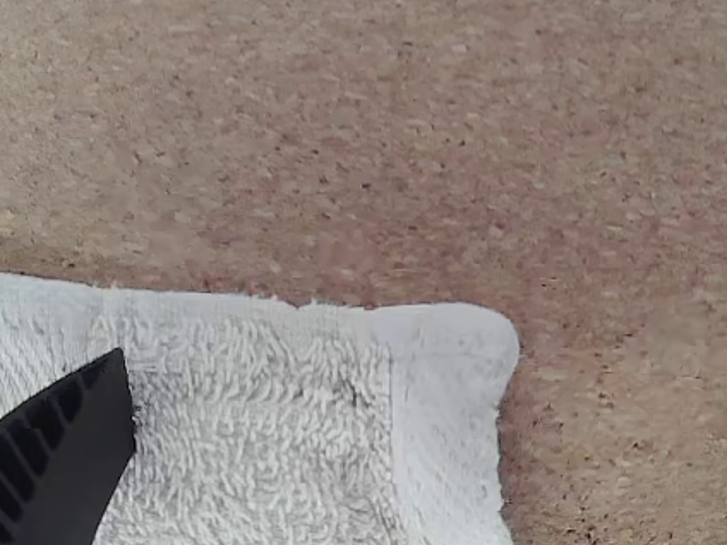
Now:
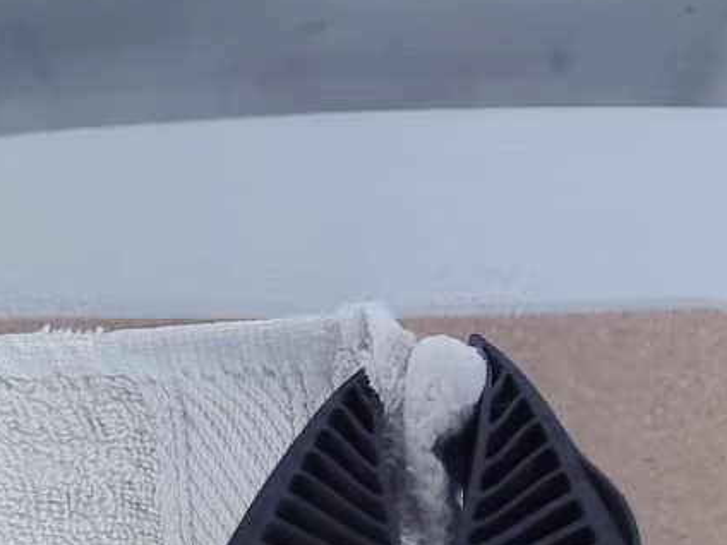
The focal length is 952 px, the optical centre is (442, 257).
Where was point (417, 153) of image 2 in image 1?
out of view
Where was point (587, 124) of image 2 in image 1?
out of view
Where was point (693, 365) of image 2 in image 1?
out of view
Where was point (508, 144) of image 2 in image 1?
out of view
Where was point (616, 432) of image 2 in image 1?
[709, 51]
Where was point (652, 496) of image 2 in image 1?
out of view
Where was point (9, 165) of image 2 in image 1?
out of view
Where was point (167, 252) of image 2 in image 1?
out of view
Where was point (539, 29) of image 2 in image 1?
out of view
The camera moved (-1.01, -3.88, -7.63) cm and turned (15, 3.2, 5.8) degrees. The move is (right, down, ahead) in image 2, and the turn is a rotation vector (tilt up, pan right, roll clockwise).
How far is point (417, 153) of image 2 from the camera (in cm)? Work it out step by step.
Same point in image 1: out of view, so can't triangulate
Depth: about 24.0 cm
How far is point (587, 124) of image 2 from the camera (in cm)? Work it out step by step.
Same point in image 1: out of view, so can't triangulate
Depth: about 24.5 cm
